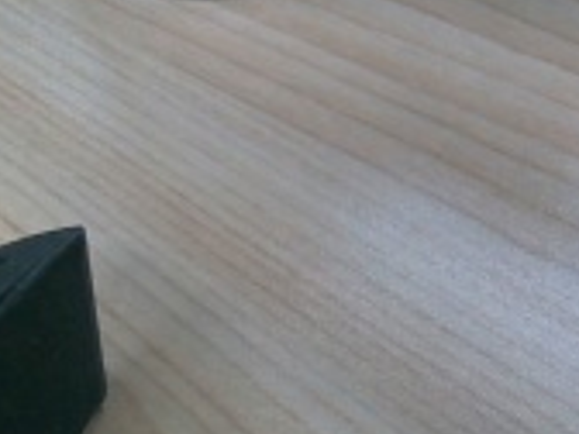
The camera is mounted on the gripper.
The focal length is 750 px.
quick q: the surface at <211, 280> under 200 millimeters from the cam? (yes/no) yes
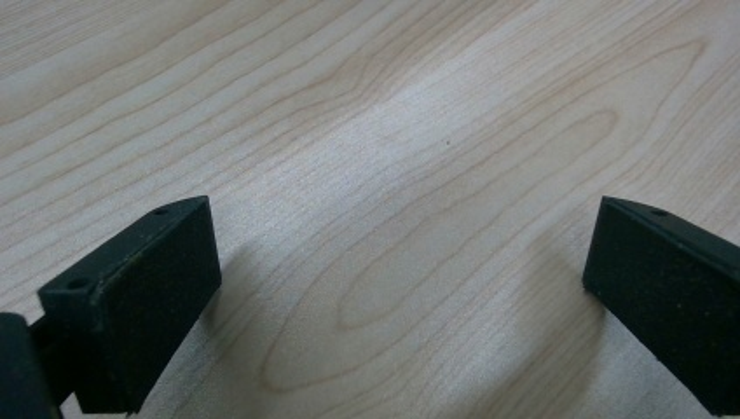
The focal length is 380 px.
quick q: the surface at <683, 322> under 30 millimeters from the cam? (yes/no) no
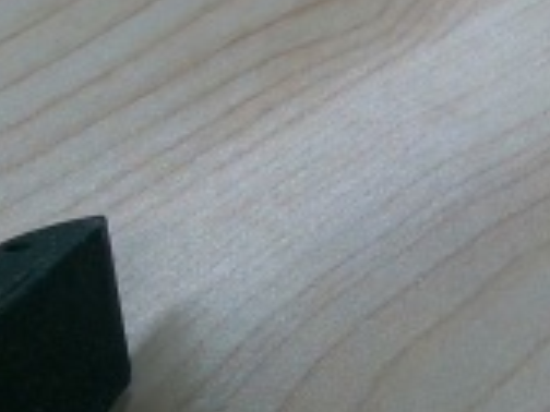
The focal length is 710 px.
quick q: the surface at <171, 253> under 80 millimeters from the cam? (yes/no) no
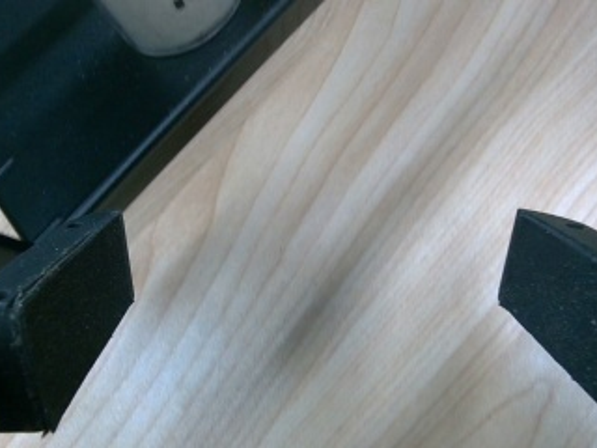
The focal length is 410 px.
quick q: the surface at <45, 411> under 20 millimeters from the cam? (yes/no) no
